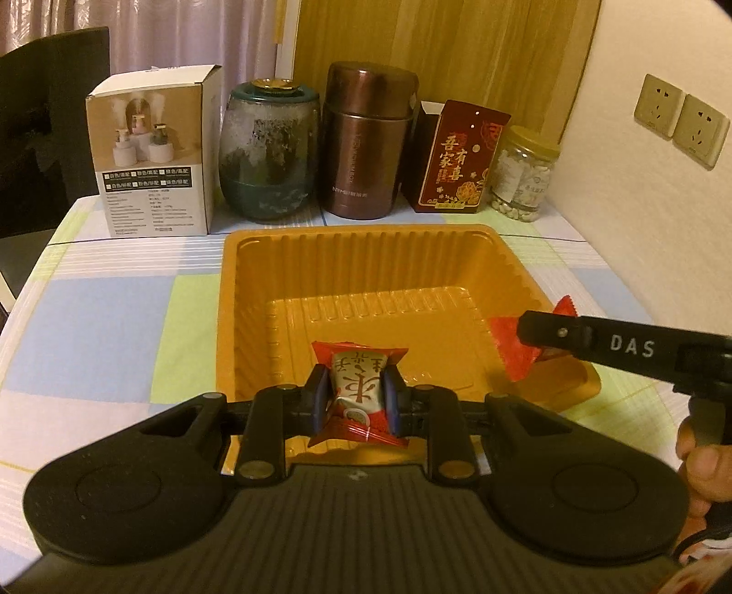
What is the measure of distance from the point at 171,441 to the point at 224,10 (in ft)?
4.153

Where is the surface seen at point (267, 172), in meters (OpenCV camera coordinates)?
(-0.100, -0.129, 0.354)

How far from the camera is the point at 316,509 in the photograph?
0.164ft

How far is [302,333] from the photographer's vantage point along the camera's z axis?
0.295 metres

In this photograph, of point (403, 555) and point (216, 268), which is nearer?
point (403, 555)

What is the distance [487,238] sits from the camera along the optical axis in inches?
13.23

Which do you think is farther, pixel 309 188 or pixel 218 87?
pixel 309 188

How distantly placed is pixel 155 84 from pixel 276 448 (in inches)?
13.35

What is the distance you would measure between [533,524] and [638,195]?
0.580 meters

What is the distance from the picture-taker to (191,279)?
31.6 centimetres

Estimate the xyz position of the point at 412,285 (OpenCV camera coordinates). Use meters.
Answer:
(0.056, -0.005, 0.349)

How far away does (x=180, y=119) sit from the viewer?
0.886 ft

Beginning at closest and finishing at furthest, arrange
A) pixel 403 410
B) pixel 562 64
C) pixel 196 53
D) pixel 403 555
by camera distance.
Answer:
pixel 403 555 < pixel 403 410 < pixel 562 64 < pixel 196 53

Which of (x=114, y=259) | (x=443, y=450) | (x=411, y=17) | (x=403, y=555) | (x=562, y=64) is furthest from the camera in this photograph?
(x=562, y=64)

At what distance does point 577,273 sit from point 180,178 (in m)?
0.534

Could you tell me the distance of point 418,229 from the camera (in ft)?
1.059

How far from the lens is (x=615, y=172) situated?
1.422 feet

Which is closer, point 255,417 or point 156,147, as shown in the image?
point 255,417

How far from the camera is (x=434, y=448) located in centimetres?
7.0

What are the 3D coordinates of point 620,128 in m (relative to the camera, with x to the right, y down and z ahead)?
(0.439, -0.270, 0.398)

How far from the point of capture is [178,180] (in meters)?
0.314

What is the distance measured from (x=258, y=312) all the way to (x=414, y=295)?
156 millimetres

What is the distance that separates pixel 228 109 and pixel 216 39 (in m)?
0.915
